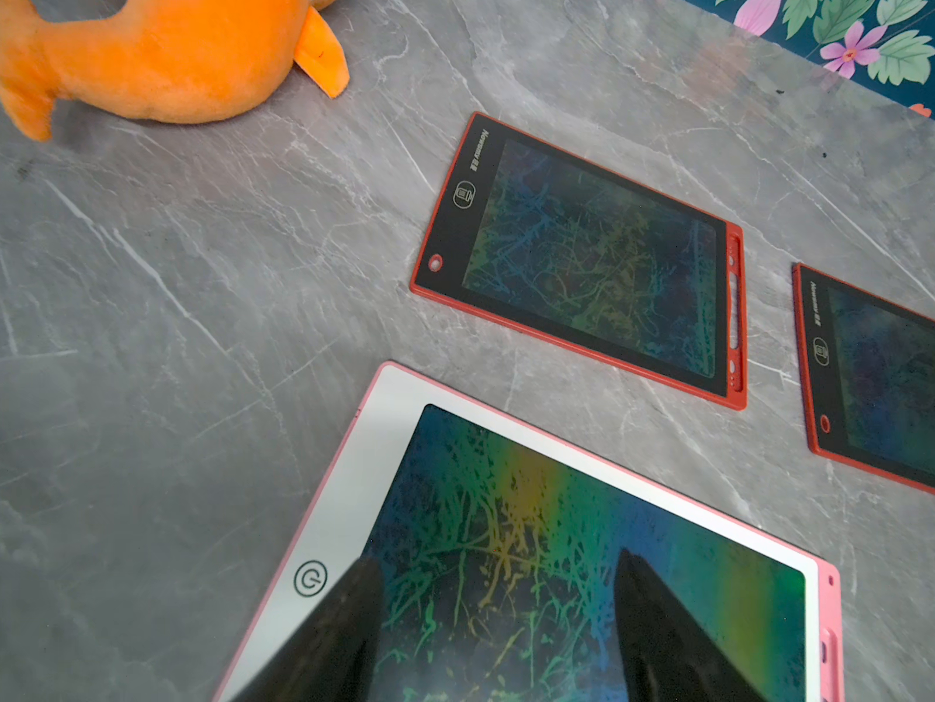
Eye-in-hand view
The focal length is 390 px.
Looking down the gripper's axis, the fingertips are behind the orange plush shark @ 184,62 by 0.172 m.
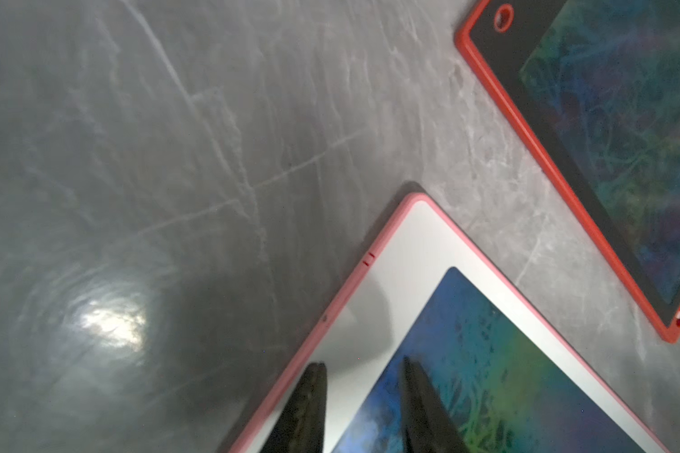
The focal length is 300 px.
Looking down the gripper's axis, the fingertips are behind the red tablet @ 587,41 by 0.091 m.
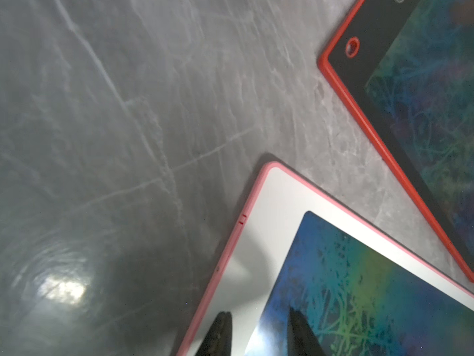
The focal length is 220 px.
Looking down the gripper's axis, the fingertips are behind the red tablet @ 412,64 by 0.097 m.
